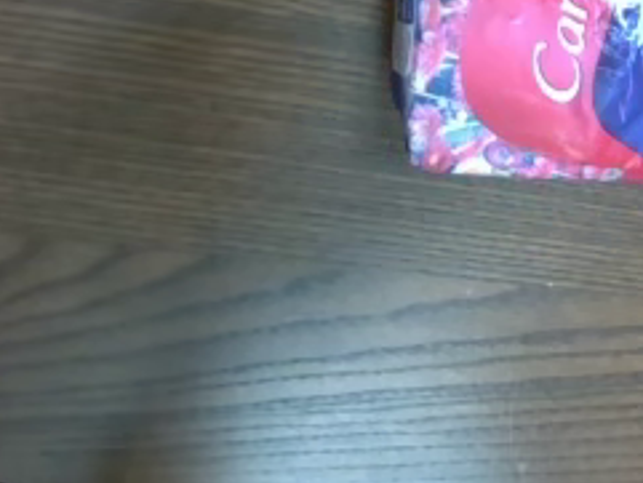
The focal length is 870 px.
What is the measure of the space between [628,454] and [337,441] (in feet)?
0.41

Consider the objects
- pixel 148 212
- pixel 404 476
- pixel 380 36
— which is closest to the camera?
pixel 380 36

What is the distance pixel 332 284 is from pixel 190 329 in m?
0.06

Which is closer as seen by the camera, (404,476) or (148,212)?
(148,212)

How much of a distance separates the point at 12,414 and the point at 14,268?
6.1 centimetres

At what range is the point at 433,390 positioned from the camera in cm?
35.1

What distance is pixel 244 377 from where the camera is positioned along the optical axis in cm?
35.1

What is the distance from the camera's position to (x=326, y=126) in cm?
32.0

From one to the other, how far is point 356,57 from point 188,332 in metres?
0.12

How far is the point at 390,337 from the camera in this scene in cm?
34.4

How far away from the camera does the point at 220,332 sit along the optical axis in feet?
1.14

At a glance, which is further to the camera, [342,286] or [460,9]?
[342,286]

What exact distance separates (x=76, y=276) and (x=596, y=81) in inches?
7.98

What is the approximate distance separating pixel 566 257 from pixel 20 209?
0.668ft

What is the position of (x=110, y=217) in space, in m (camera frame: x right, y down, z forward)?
(-0.075, -0.009, 0.334)

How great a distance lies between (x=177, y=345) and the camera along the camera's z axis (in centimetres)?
34.8

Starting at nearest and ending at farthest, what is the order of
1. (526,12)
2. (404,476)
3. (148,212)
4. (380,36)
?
1. (526,12)
2. (380,36)
3. (148,212)
4. (404,476)

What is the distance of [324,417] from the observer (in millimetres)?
356

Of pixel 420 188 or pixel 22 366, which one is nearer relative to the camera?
pixel 420 188

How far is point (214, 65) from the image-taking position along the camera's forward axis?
31.5cm

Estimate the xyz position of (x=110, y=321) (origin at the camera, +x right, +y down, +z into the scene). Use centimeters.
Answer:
(-7.7, 3.0, 34.6)

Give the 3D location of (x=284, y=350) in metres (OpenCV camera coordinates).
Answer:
(-0.013, 0.043, 0.347)

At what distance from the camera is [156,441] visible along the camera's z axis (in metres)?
0.36
